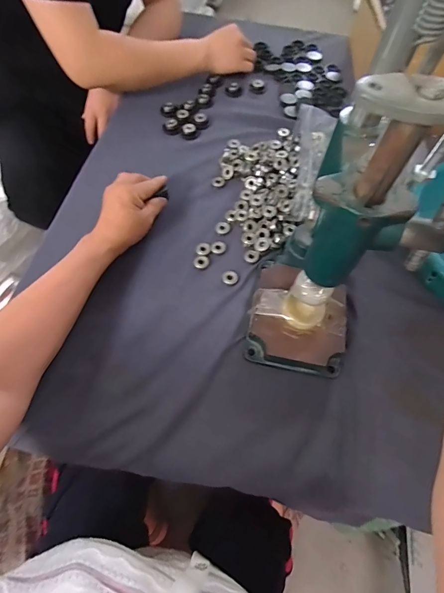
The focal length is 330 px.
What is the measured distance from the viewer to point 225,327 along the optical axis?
16.49 inches

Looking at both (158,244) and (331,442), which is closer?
(331,442)

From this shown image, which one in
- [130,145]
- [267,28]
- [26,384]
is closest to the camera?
[26,384]

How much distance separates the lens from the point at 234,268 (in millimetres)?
464

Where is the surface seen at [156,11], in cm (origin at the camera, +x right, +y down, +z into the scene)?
(-14.5, -63.1, 73.0)

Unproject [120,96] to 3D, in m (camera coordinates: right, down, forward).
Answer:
(-0.206, -0.404, 0.669)

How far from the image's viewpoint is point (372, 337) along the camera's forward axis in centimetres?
41.9

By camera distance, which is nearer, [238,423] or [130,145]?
[238,423]

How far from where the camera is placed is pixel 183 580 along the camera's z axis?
10.83 inches

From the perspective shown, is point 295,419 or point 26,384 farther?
point 295,419

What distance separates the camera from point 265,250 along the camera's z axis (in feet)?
1.551

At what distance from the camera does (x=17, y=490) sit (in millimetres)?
512

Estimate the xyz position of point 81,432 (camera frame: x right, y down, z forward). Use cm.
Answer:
(-15.0, 14.5, 35.3)

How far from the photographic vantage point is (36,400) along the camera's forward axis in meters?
0.357

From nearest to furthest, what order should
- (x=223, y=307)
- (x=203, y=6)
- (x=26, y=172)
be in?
1. (x=223, y=307)
2. (x=26, y=172)
3. (x=203, y=6)

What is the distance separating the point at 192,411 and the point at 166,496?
455mm

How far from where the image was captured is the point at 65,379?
0.373 m

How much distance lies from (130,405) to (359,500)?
255mm

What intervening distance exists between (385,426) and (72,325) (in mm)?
373

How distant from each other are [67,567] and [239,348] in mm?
250

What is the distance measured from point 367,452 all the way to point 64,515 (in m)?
0.363

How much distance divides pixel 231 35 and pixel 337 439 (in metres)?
0.711

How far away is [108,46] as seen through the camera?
21.61 inches
